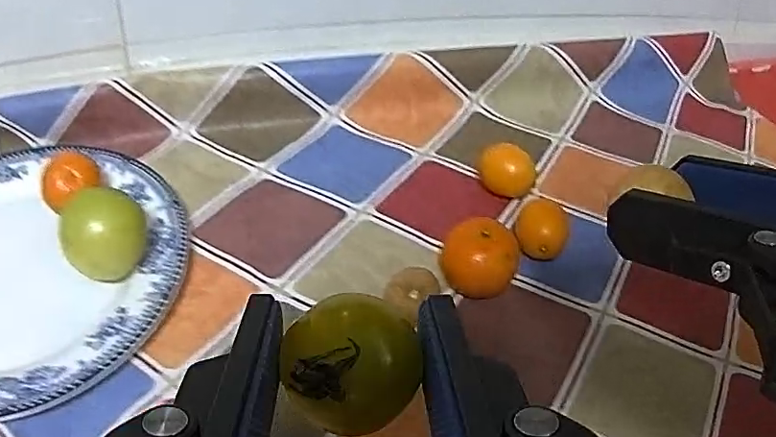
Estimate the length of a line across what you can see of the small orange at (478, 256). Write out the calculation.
Real span: about 3.9 cm
Opposite edges: (445, 240), (513, 274)
Apparent span = sqrt((513 - 445)^2 + (274 - 240)^2) = 76 px
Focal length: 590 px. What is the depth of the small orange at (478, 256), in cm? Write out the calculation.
Depth = focal length * real span / apparent span = 590 * 3.9 / 76 = 30.3 cm
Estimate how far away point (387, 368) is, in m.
0.11
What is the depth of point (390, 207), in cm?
35.3
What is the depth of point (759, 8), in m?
0.51
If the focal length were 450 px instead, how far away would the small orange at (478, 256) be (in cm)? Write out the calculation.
Depth = focal length * real span / apparent span = 450 * 3.9 / 76 = 23.1 cm
